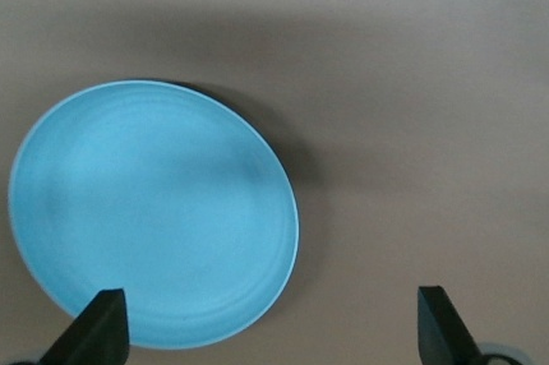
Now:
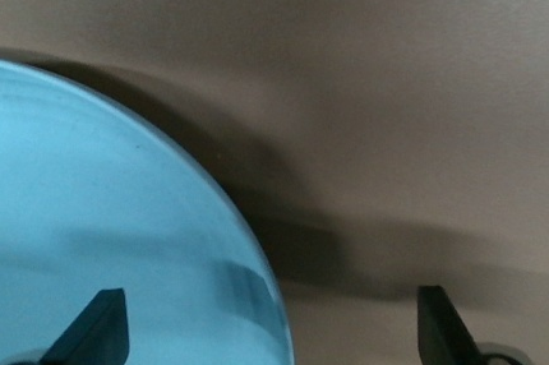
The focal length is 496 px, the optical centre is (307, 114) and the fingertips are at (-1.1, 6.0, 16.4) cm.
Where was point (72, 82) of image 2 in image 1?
[183, 86]
